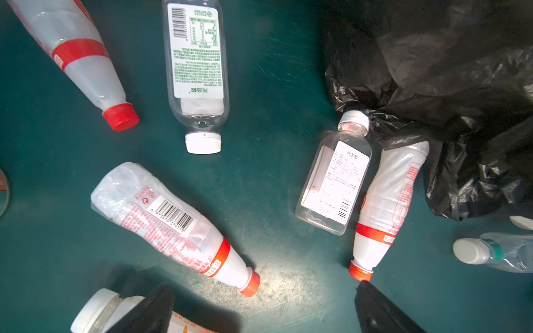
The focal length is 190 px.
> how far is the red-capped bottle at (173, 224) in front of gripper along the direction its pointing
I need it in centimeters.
I'd say 9.0 cm.
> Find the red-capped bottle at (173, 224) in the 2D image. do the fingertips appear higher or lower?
The fingertips are lower in the 2D image.
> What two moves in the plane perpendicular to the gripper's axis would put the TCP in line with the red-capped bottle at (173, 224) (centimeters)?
Move the gripper 9.0 cm to the left and 3.6 cm down.
